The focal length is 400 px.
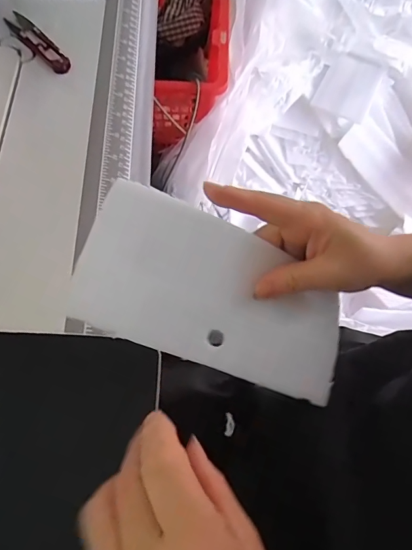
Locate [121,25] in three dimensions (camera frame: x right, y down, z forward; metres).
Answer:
(-0.087, -0.257, 0.433)

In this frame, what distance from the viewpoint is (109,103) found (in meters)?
0.38

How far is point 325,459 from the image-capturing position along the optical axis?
0.912 feet

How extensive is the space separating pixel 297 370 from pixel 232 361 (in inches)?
2.07

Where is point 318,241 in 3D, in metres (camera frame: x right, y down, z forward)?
(0.078, -0.023, 0.276)

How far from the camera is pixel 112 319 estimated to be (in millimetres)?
259

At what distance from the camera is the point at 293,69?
27.41 inches

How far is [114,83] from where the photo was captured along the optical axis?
391 mm

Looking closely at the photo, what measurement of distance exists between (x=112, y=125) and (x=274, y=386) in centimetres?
26.5

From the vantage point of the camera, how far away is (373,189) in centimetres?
73.4

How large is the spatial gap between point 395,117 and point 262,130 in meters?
0.27

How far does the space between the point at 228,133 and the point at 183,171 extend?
0.09m

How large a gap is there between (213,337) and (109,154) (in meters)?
0.19

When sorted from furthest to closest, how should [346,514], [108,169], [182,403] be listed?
[108,169], [182,403], [346,514]

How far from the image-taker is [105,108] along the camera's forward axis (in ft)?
1.22

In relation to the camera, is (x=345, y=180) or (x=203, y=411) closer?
(x=203, y=411)

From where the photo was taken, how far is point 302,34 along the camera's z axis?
75.3cm

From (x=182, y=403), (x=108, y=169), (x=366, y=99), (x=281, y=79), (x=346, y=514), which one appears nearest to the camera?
(x=346, y=514)

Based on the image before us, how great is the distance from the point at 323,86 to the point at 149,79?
432mm

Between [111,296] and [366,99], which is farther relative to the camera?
[366,99]

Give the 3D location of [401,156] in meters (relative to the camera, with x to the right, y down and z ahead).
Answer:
(0.370, -0.221, 0.757)

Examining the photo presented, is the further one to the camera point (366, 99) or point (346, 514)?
point (366, 99)

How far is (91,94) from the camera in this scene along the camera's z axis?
1.262ft
